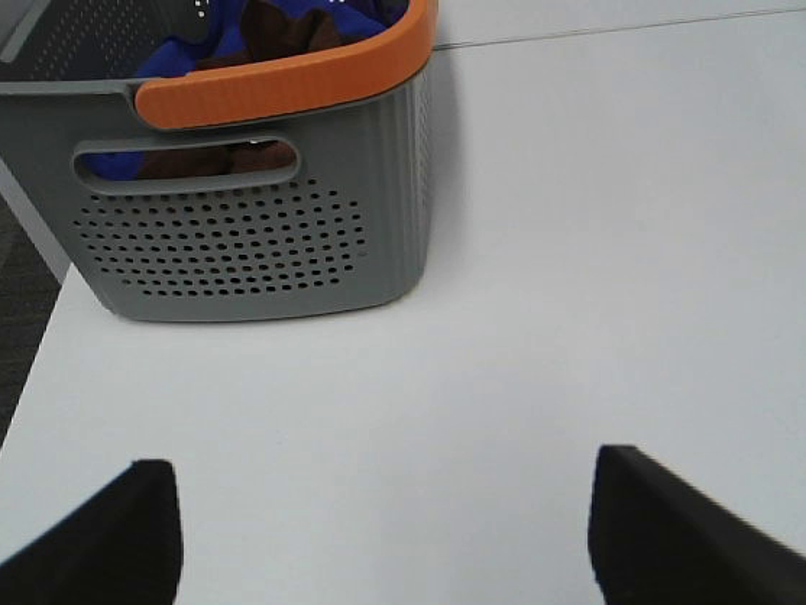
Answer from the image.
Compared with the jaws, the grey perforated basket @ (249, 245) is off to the left.
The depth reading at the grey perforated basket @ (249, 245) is 422 millimeters.
